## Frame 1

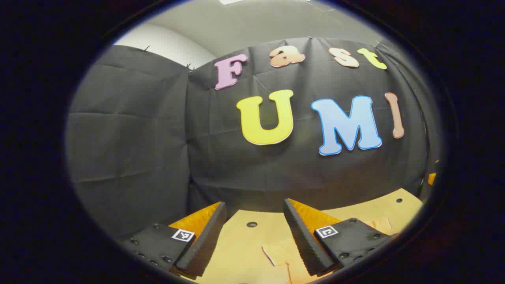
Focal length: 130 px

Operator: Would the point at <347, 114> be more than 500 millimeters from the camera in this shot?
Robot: Yes
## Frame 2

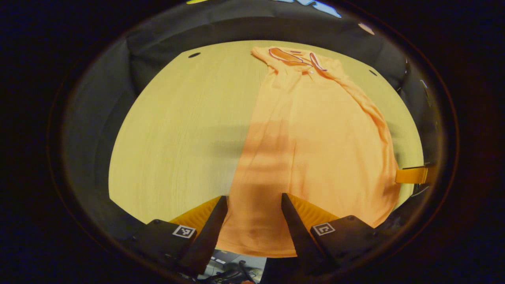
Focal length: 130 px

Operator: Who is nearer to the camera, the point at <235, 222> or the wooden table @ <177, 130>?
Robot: The point at <235, 222>
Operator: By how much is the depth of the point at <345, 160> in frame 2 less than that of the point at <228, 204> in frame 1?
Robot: 780 millimeters
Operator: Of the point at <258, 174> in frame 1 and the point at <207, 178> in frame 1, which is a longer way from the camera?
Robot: The point at <207, 178> in frame 1
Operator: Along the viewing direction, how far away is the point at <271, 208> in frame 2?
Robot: Around 143 millimeters
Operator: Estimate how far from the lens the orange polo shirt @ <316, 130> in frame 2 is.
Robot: Around 184 millimeters
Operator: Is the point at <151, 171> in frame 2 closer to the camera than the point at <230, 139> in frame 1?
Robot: Yes
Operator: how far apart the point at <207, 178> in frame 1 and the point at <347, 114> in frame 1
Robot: Around 1282 millimeters
